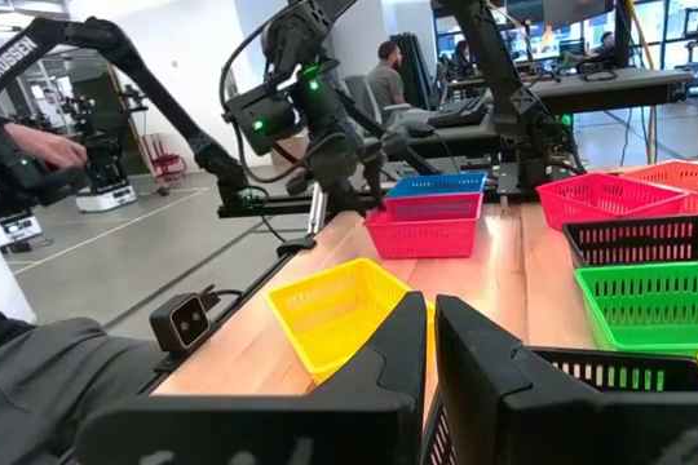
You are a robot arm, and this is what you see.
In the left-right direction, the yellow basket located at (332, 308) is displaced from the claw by 76 millimetres to the left.
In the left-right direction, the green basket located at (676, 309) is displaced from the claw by 236 millimetres to the right.
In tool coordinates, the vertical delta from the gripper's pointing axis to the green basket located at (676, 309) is 131 millimetres down.
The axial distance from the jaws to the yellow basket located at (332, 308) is 300 millimetres.
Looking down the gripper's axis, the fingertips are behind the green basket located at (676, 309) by 221 millimetres.
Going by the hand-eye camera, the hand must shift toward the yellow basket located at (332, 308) down.
